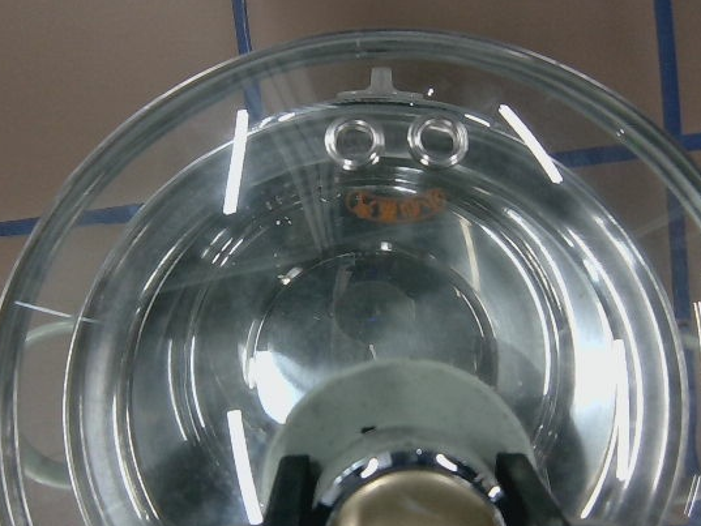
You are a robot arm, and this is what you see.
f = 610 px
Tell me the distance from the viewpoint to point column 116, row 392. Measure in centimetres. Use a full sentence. Point column 116, row 392 lies at roughly 22 centimetres from the camera.
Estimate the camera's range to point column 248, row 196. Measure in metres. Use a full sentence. Measured from the camera, point column 248, row 196 is 0.22 metres away.
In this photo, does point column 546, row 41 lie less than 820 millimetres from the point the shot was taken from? Yes.
